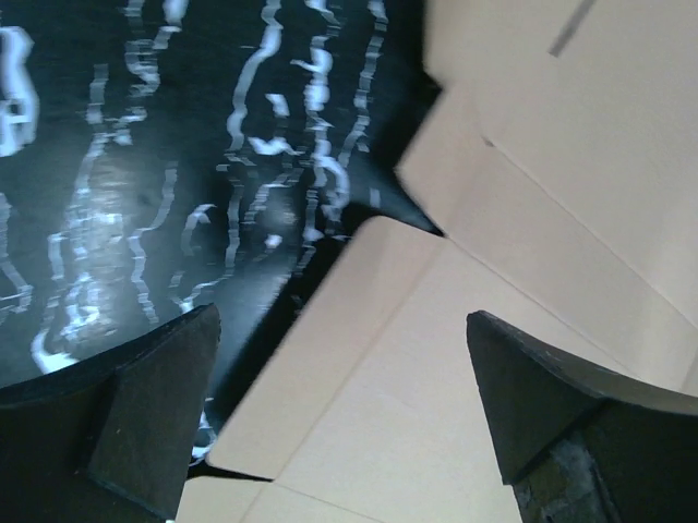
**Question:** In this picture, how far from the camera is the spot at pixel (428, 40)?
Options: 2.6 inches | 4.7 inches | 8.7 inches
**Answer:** 8.7 inches

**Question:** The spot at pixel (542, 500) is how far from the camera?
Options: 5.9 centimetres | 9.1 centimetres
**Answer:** 9.1 centimetres

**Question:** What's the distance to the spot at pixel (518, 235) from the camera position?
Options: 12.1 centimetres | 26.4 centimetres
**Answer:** 26.4 centimetres

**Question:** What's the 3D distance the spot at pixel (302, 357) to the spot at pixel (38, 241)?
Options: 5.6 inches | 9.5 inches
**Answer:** 5.6 inches

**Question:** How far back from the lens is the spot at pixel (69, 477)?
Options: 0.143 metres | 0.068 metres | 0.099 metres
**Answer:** 0.068 metres

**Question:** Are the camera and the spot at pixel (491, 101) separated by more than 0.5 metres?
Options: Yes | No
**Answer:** No

